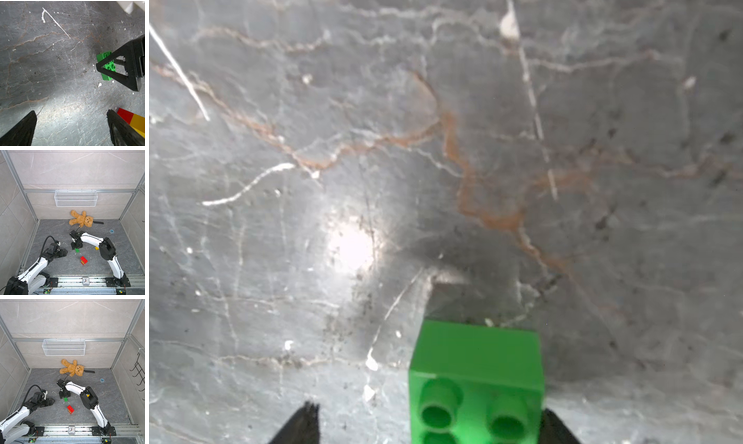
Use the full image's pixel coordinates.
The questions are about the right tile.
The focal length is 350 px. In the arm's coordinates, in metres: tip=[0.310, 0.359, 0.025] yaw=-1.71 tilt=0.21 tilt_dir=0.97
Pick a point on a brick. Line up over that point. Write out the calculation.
Brick: pixel (476, 427)
Spot straight below the gripper: (432, 426)
Error right in the image ≈ 0.012 m
Error up in the image ≈ 0.009 m
Image right, in the arm's axes = (cos(yaw), sin(yaw)) = (cos(-1.71), sin(-1.71)) = (-0.139, -0.990)
Image up, in the arm's axes = (-sin(yaw), cos(yaw)) = (0.990, -0.139)
Move = error right * image right + error up * image up = 0.012 * (-0.139, -0.990) + 0.009 * (0.990, -0.139) = (0.007, -0.013) m
Goal = tip + move = (0.310, 0.359) + (0.007, -0.013) = (0.317, 0.346) m
Distance to move = sqrt(0.007^2 + (-0.013)^2) = 0.015 m
Lined up before the move (within 0.02 m)? 0.015 < 0.02, so yes
